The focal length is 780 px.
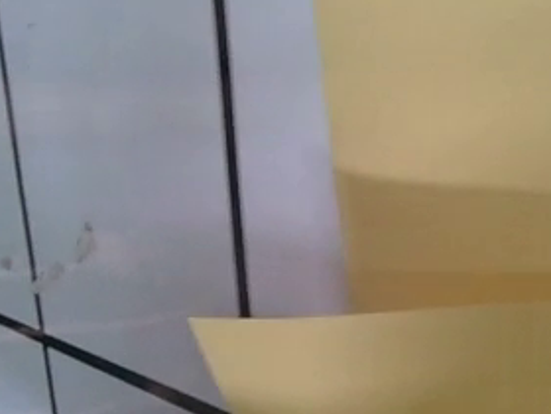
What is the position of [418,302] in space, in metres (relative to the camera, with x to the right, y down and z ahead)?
(0.020, 0.013, 0.108)

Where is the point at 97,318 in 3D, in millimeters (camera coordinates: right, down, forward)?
(-43, 27, 194)

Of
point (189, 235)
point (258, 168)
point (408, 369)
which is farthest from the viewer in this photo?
point (189, 235)

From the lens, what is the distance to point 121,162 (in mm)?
173

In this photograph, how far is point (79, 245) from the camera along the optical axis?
19.6 cm

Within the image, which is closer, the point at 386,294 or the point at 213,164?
the point at 386,294

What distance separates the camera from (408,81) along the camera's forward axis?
10.5 centimetres

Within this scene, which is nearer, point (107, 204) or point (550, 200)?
point (550, 200)

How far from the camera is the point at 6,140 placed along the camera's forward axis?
223mm

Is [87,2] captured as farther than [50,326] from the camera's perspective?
No

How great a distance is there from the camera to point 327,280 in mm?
123

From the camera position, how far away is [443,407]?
0.266 ft

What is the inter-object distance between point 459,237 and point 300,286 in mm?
36

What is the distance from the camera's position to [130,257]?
17.5cm

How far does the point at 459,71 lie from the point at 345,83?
2.1cm

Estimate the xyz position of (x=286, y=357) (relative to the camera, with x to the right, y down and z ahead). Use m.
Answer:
(0.001, 0.019, 0.098)

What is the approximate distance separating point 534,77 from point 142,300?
10.9 cm

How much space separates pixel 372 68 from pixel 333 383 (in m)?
0.044

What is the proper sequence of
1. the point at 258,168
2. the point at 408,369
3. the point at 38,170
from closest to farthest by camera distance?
the point at 408,369 < the point at 258,168 < the point at 38,170

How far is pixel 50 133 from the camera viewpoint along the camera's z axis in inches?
7.84

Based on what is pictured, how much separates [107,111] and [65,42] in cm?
2.2

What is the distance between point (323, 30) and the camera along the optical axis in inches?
4.59

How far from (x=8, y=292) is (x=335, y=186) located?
15.3 cm
